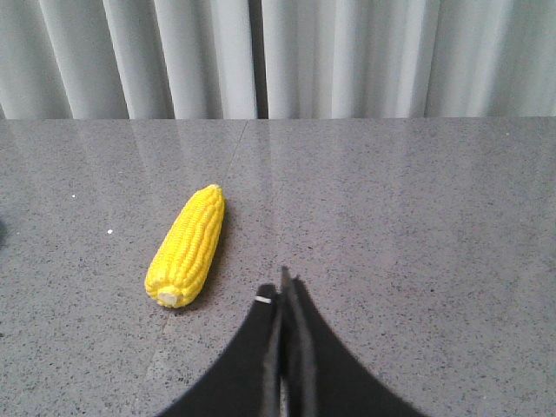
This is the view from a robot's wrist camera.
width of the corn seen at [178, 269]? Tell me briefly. Around 0.048 m, I'd say.
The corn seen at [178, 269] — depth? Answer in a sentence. I'd say 0.370 m.
